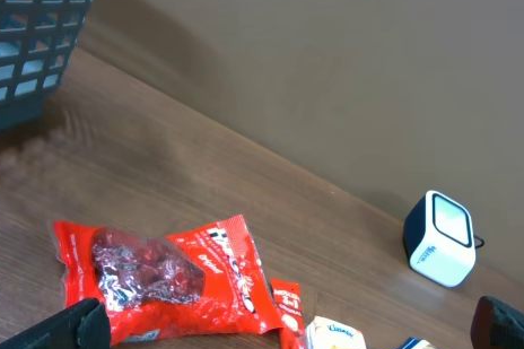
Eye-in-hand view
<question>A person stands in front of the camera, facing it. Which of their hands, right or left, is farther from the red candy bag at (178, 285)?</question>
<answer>Left</answer>
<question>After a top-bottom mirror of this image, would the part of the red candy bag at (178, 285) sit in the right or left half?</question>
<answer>Left</answer>
